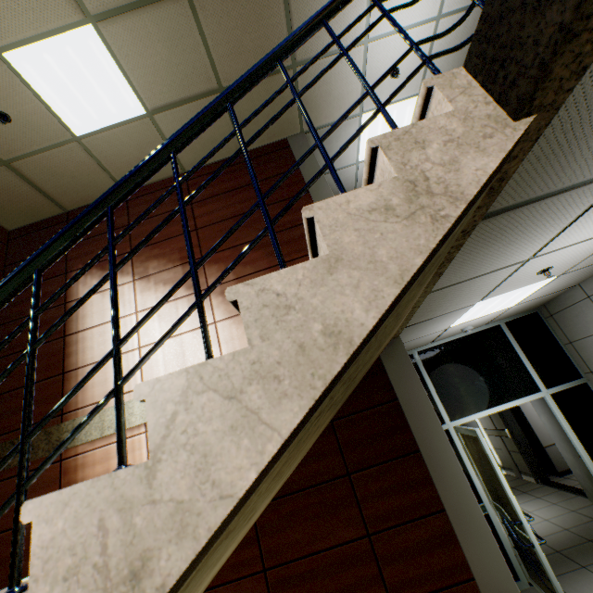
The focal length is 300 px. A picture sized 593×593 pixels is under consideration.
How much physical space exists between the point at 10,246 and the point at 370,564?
6387 mm

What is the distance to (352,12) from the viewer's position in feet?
11.7

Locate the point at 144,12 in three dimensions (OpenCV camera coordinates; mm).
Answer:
(-1563, -2913, 3041)

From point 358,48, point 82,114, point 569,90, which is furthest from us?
point 358,48

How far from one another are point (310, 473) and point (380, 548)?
839mm

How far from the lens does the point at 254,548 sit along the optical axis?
9.12 feet

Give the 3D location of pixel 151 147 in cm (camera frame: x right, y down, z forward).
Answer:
(-210, -215, 429)

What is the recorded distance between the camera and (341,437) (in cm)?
304

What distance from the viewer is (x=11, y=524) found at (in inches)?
123

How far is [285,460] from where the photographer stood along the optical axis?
3.54 ft

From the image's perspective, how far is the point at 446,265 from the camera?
1777 millimetres

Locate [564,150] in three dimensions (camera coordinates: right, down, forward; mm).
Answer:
(1127, -613, 1246)

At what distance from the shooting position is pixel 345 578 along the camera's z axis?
2.61 metres

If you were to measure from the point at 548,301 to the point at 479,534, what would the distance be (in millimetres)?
4008

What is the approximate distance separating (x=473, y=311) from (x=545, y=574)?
3.00 metres

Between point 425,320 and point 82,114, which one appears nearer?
point 425,320

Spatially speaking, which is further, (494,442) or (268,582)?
(494,442)

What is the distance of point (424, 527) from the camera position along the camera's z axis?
8.78ft

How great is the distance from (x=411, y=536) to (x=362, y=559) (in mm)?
482

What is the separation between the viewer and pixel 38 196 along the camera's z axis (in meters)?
4.43

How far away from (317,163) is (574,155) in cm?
359

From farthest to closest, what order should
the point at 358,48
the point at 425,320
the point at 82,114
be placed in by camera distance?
the point at 358,48 > the point at 82,114 > the point at 425,320

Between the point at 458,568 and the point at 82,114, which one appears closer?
the point at 458,568
